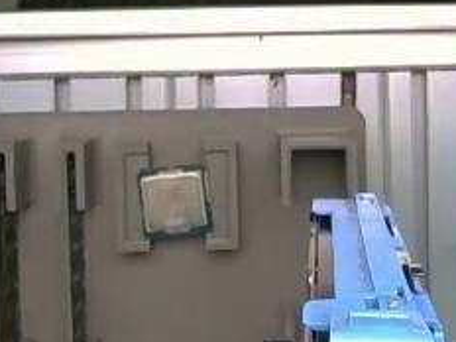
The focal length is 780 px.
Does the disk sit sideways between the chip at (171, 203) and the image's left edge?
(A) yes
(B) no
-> B
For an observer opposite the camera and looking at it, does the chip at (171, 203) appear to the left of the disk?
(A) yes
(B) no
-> B
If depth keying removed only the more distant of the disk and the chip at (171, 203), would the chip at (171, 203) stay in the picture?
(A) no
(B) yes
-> A
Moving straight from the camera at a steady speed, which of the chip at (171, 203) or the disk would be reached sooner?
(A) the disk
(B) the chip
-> A
